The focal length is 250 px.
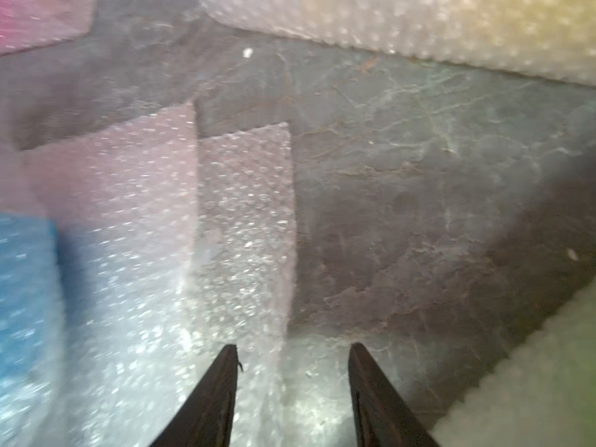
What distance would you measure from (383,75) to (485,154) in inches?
3.09

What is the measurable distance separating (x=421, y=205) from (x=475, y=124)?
0.190 feet

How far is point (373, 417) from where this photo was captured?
0.238 ft

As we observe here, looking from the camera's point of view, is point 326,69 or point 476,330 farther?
point 326,69

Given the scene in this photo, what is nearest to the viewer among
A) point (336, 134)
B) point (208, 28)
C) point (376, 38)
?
point (376, 38)

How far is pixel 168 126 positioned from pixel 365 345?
0.19m

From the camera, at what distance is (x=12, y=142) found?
0.20 metres

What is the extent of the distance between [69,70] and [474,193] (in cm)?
31.7

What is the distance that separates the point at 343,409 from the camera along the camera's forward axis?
5.65 inches

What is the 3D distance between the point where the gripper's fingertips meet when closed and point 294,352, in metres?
0.06

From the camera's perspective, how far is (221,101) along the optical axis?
178 mm

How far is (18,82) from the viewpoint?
0.20 metres

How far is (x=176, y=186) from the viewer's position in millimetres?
169

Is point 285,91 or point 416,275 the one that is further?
point 285,91

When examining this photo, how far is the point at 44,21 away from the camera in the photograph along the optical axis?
204 millimetres

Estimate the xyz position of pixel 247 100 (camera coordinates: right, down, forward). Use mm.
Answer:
(-36, -82, 176)

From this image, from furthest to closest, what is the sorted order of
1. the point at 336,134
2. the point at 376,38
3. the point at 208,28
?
1. the point at 208,28
2. the point at 336,134
3. the point at 376,38

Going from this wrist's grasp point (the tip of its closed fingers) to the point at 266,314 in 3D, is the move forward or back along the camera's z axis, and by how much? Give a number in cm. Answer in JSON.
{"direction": "forward", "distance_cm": 5.9}

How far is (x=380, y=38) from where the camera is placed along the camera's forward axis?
137mm

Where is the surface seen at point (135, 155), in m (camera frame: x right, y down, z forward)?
(-0.119, -0.046, 0.177)

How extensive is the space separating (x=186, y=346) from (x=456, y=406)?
0.517ft

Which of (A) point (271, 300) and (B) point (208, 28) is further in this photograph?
(B) point (208, 28)

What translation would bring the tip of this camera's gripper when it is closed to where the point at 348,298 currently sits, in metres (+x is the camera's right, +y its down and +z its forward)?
(0.033, -0.007, 0.057)

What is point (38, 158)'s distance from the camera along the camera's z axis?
0.619 ft

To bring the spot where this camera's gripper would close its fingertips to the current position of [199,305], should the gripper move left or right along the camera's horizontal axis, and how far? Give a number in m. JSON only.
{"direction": "left", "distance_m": 0.059}

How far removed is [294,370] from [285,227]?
8.0 cm

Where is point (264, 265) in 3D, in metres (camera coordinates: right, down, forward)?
(-0.022, 0.025, 0.158)
